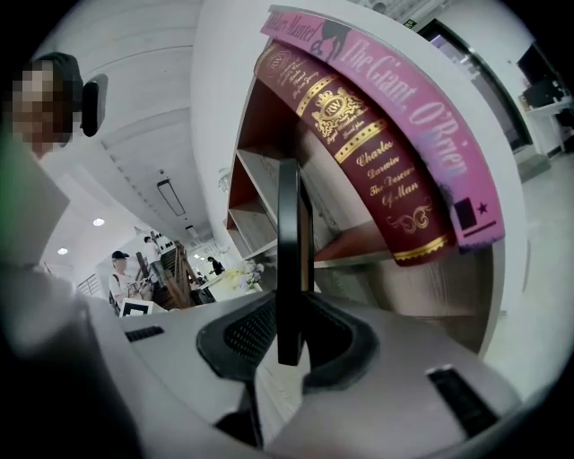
Query: Which one is farther, camera-wise: the point at (x=192, y=134) or the point at (x=309, y=116)?
Result: The point at (x=192, y=134)
Query: Estimate the real-world distance between the dark red book seen at (x=369, y=153) and the point at (x=192, y=134). Use centimeters.
Result: Roughly 205.1 centimeters
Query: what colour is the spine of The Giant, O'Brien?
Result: Pink
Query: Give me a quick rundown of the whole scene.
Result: A gripper's dark jaws are in front of a shelf unit with open compartments, and two books are close to the camera at the upper right. The room is bright and mostly white with ceiling lights. There are people on the left, one close with a blurred face and others in the background.
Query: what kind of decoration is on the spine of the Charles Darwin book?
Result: Gold bands, a crest and scrollwork
